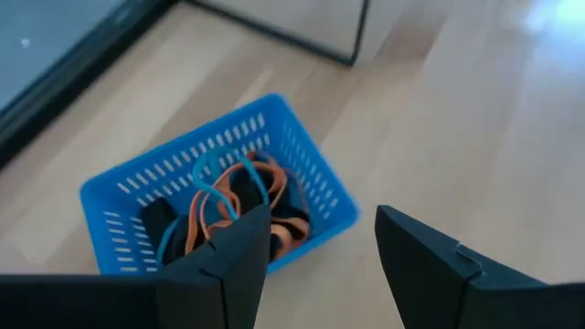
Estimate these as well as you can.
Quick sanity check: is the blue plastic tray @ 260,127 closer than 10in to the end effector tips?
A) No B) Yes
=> B
